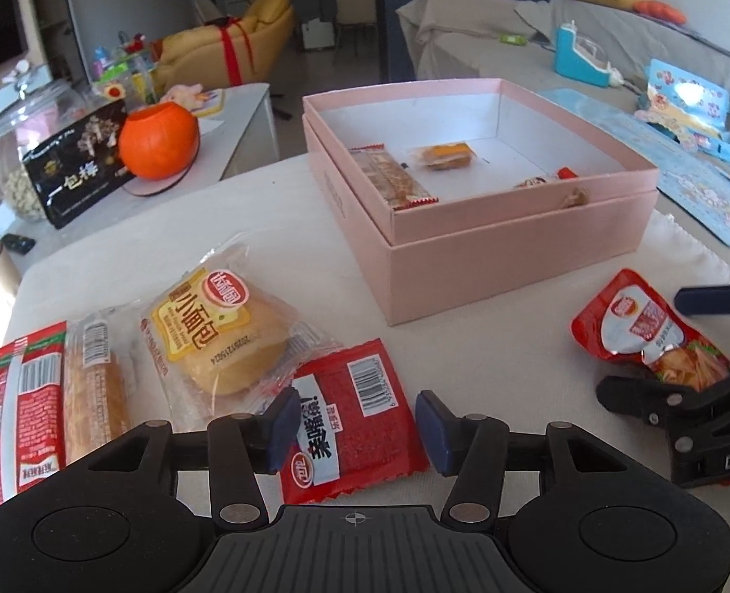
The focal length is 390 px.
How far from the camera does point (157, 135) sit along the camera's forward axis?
550mm

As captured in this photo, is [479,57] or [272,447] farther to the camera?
[479,57]

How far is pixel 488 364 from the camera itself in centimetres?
18.1

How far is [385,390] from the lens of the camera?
0.160m

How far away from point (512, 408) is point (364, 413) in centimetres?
6.8

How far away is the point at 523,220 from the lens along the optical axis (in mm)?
176

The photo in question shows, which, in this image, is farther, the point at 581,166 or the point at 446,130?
the point at 446,130

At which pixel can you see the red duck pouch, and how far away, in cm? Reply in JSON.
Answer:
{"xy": [644, 333], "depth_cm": 16.2}

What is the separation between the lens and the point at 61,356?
168 mm

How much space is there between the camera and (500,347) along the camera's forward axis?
0.187m

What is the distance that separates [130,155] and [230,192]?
415 millimetres

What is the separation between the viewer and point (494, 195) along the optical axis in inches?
6.48

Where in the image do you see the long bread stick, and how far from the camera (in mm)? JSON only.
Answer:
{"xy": [93, 379], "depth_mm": 148}

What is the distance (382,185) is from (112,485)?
0.240 m

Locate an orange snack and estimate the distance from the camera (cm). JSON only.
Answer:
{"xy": [444, 156], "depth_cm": 30.4}

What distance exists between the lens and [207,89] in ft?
5.101

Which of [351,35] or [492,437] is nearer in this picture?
[492,437]

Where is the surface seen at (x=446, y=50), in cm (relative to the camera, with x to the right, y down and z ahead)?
(31.7, -94.5, 126.1)

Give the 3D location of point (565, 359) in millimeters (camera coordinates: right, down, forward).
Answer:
(103, 31, 178)

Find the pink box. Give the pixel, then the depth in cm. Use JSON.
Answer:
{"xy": [509, 255], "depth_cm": 19.0}

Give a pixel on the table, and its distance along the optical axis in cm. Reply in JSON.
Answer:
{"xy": [483, 359], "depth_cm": 18.3}

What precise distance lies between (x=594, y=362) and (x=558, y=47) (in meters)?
1.080

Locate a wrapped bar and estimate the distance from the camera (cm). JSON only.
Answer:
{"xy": [389, 177], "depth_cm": 26.9}
